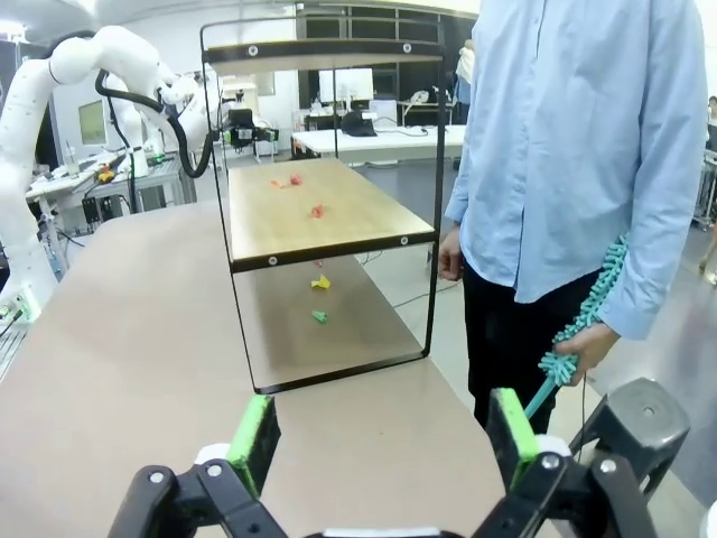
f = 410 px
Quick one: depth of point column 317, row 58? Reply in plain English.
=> Point column 317, row 58 sits about 30.2 cm away.
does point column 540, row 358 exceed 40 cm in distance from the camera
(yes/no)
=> yes
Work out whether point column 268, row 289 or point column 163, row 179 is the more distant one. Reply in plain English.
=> I'd go with point column 163, row 179.
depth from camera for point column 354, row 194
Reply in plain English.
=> 51.0 cm, roughly.
